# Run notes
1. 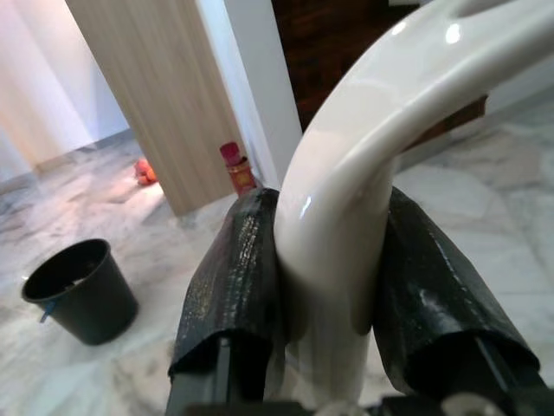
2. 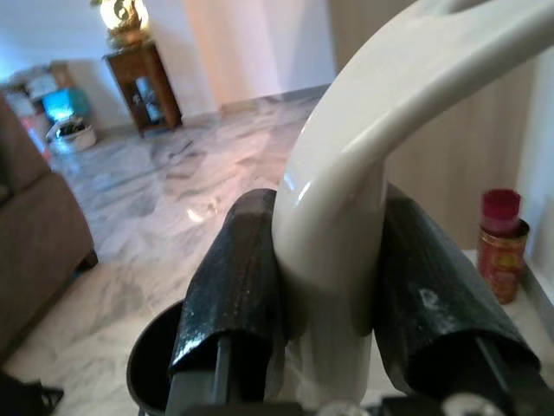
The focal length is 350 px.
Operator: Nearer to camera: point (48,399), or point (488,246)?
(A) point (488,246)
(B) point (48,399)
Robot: (A) point (488,246)
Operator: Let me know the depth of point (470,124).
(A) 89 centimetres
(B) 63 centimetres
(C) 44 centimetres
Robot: (A) 89 centimetres
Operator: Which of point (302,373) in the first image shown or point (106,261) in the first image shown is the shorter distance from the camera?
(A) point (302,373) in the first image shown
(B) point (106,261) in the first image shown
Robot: (A) point (302,373) in the first image shown
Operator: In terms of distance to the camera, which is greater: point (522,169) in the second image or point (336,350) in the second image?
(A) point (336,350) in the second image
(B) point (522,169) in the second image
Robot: (B) point (522,169) in the second image
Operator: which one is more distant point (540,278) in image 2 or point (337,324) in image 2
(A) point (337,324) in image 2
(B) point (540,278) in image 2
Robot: (B) point (540,278) in image 2
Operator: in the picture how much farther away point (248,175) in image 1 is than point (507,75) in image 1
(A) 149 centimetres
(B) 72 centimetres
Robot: (A) 149 centimetres
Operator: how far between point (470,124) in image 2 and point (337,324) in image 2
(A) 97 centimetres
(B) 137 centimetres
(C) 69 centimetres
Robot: (A) 97 centimetres
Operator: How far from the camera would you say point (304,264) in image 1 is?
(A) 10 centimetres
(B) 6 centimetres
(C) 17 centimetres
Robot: (B) 6 centimetres
